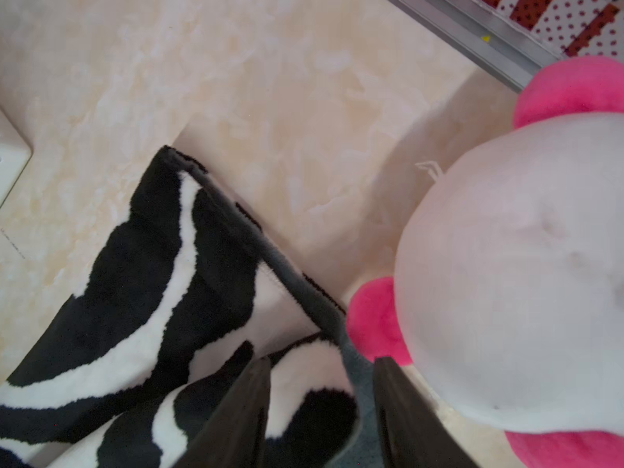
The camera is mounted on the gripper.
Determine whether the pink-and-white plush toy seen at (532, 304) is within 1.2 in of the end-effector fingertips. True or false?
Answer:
False.
